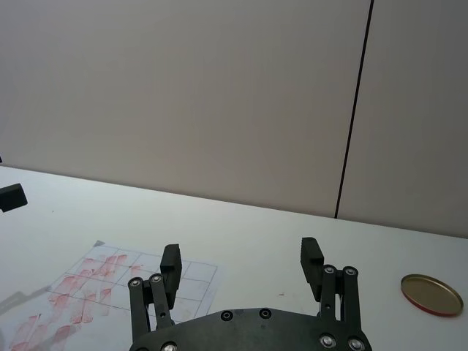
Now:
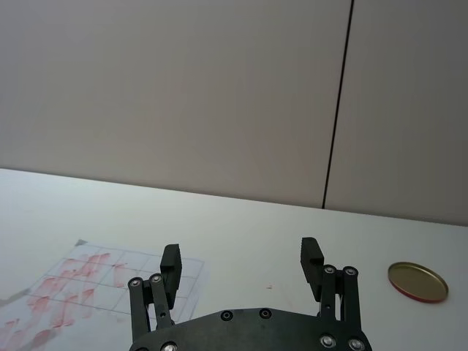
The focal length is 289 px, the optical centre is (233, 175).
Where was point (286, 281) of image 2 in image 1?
[298, 289]
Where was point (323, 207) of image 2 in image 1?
[336, 217]
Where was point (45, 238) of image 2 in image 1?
[65, 238]
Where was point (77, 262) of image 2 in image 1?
[95, 262]
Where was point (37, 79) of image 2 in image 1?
[62, 86]
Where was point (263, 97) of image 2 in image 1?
[279, 107]
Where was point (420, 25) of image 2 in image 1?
[437, 41]
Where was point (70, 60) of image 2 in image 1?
[94, 68]
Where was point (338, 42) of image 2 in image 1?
[354, 55]
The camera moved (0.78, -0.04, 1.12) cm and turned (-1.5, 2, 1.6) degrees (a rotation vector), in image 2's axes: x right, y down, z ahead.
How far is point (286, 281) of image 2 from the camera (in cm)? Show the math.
Same point in image 1: (298, 289)
Lens distortion: small
With the camera's turn undone = (298, 289) rotated by (1.5, -2, -1.6) degrees = (290, 278)
Parallax in x = 290 - 286 = 4 px, too small to triangulate
Depth by eye ≈ 37.3 cm
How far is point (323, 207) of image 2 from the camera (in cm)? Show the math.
Same point in image 1: (336, 217)
Lens distortion: small
With the camera's turn undone = (336, 217) rotated by (1.5, -2, -1.6) degrees = (325, 206)
Parallax in x = 325 - 323 = 2 px, too small to triangulate
Depth by eye ≈ 53.5 cm
